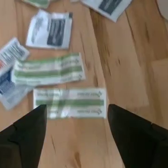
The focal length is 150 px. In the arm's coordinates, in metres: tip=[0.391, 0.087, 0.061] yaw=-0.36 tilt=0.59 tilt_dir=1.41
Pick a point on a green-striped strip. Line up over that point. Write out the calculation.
Green-striped strip: pixel (69, 102)
Where the gripper would land: (82, 112)
Error right in the picture ≈ -0.014 m
Error up in the picture ≈ 0.011 m
Picture right, in the arm's axes = (cos(yaw), sin(yaw)) = (cos(-0.36), sin(-0.36)) = (0.936, -0.352)
Picture up, in the arm's axes = (-sin(yaw), cos(yaw)) = (0.352, 0.936)
Move = error right × picture right + error up × picture up = -0.014 × (0.936, -0.352) + 0.011 × (0.352, 0.936) = (-0.009, 0.015) m
Goal = tip + move = (0.391, 0.087) + (-0.009, 0.015) = (0.382, 0.102) m
Distance to move = √((-0.009)² + 0.015²) = 0.017 m
Lined up to begin with (within 0.02 m)? 0.017 < 0.02, so yes
